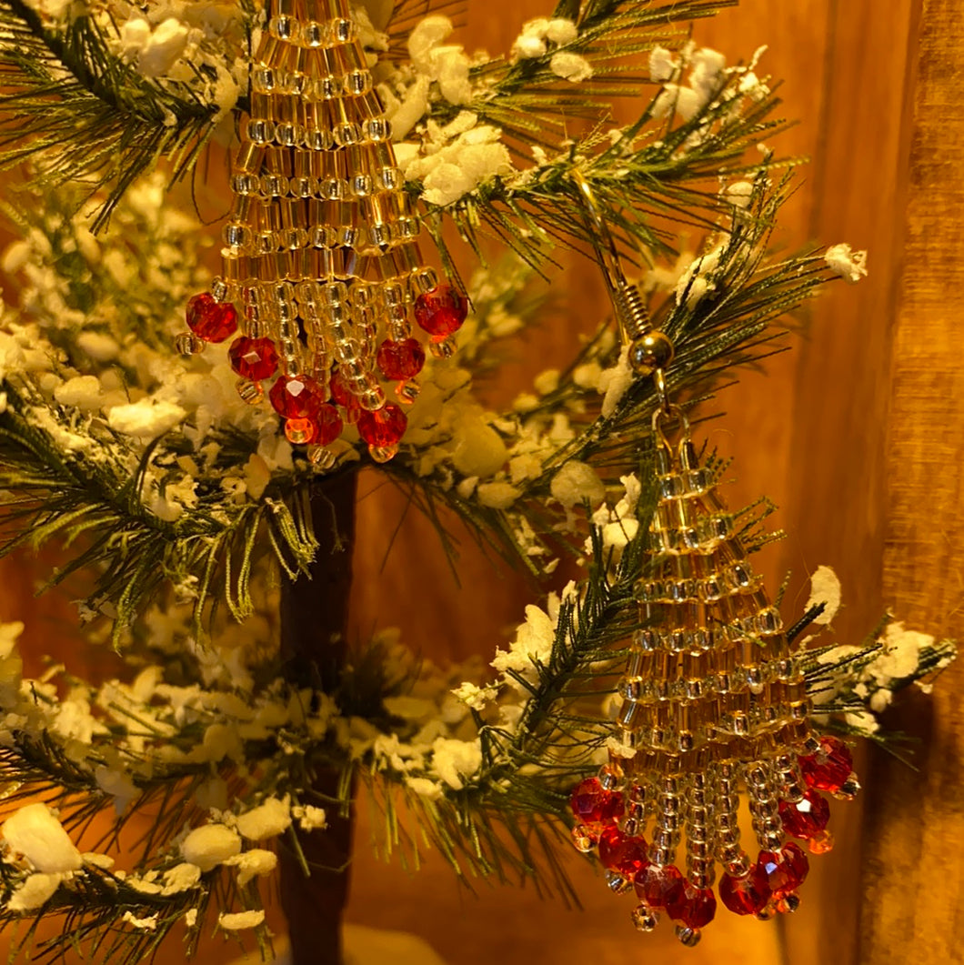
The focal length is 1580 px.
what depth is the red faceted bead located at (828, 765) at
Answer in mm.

129 millimeters

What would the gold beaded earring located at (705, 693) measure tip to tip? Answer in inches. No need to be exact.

2 inches

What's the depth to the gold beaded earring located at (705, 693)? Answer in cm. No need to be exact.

12 centimeters

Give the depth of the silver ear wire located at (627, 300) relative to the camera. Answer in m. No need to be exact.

0.13 meters

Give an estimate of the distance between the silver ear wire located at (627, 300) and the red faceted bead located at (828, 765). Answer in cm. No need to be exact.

4 centimeters

